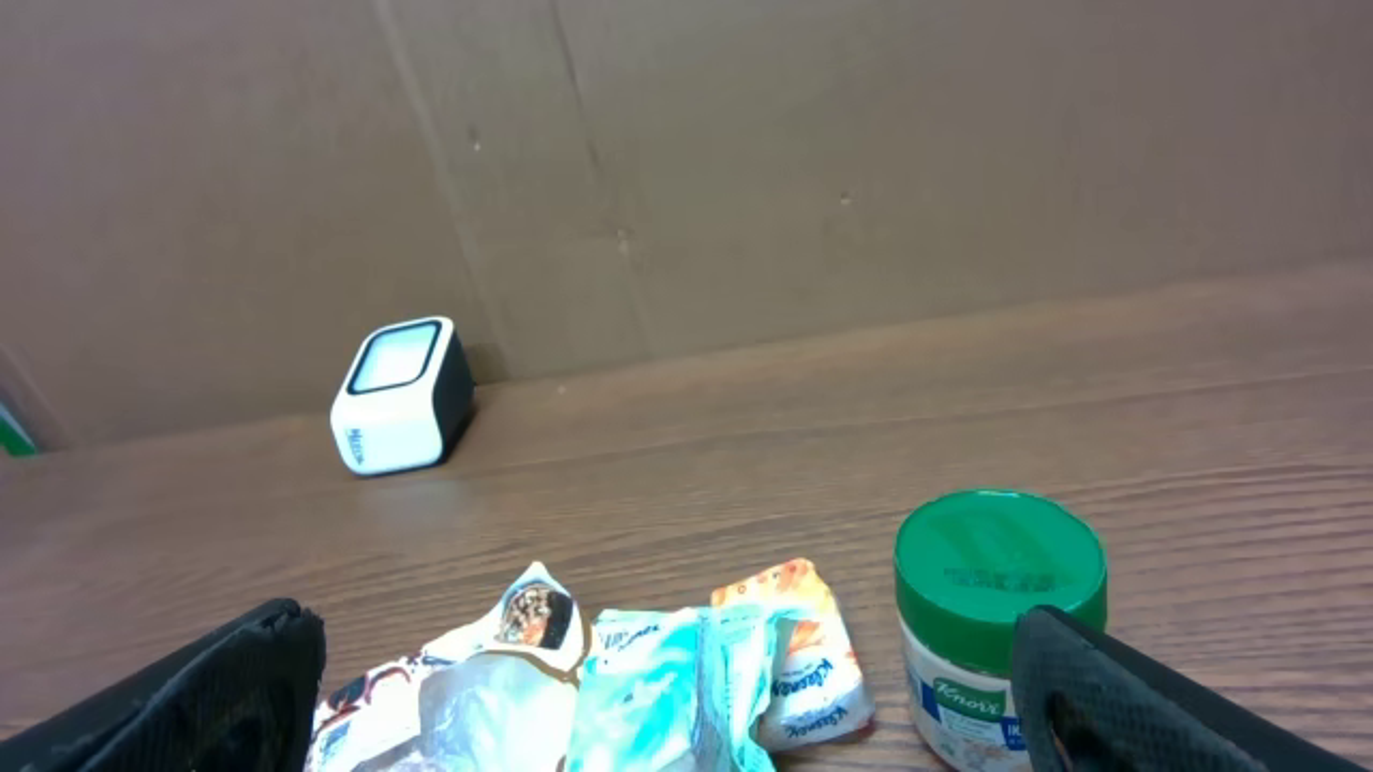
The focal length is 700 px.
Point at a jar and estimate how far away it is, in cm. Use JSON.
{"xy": [998, 554], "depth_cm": 22.8}
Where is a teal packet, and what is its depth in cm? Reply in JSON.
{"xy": [674, 693], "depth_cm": 22.4}
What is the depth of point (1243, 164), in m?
0.52
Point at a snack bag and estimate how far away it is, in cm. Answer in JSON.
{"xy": [822, 708], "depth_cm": 26.4}
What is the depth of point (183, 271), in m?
0.71
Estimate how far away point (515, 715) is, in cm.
27.7
